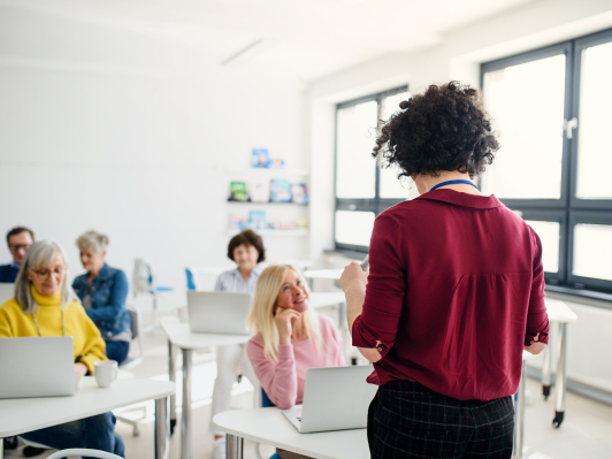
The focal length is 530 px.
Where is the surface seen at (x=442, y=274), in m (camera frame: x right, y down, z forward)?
(0.28, 0.09, 1.09)

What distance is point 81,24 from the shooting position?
5.73 meters

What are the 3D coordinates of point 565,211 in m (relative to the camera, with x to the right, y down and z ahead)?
(2.07, -0.15, 4.31)

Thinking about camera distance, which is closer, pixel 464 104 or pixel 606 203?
pixel 464 104

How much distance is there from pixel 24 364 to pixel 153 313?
4.24 meters

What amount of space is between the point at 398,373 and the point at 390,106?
218 inches

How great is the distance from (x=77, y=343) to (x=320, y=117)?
5.45m

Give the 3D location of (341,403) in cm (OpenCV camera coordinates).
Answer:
(10, 52, 160)

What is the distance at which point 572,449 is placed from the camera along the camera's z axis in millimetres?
3029

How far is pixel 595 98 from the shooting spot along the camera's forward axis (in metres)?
4.10

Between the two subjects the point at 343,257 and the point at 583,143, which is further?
the point at 343,257

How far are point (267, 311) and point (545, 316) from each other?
4.09 ft

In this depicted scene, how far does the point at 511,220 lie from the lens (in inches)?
45.9

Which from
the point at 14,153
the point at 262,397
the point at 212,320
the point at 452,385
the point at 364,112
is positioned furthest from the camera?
the point at 364,112

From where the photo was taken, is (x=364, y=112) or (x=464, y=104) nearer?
(x=464, y=104)

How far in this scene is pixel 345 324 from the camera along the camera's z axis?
14.2 ft

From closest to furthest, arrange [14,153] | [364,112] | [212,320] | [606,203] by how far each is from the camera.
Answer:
[212,320] < [606,203] < [14,153] < [364,112]

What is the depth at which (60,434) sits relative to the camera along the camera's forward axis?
2.09m

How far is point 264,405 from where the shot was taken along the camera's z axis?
2.13 metres

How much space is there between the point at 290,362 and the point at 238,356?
53.2 inches

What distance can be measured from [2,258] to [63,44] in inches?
96.0

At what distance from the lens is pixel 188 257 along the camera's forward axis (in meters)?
6.70

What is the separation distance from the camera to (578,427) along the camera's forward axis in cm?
335
